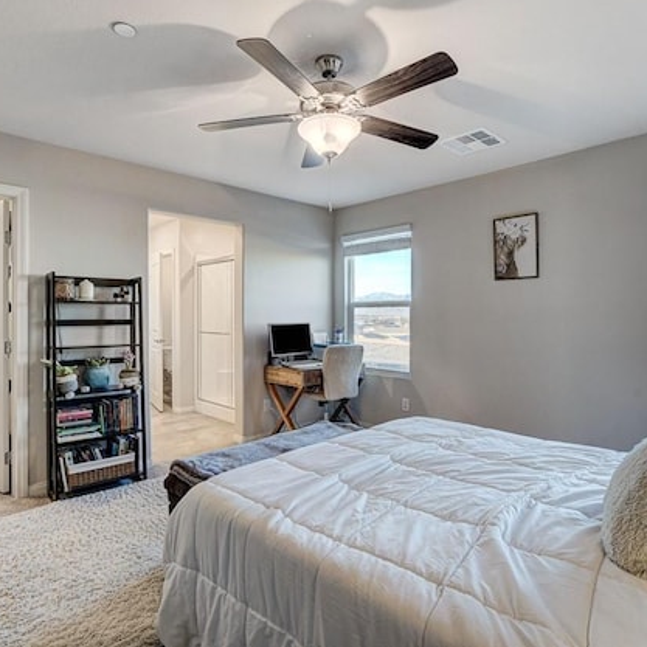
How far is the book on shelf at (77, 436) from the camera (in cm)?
316.9
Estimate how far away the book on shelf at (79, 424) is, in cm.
320.8
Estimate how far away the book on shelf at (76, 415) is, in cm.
320.6
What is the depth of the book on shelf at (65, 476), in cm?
305.9
